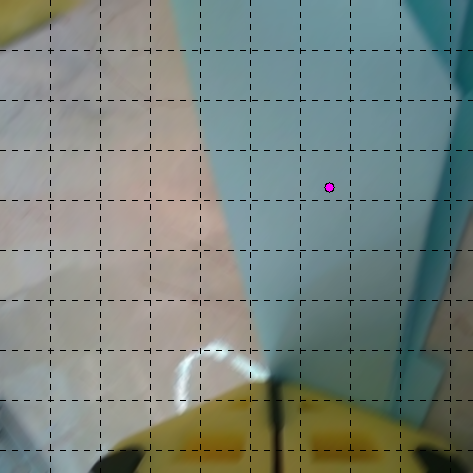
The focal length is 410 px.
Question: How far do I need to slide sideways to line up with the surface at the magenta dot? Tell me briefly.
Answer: It's 0.9 centimeters to the right.

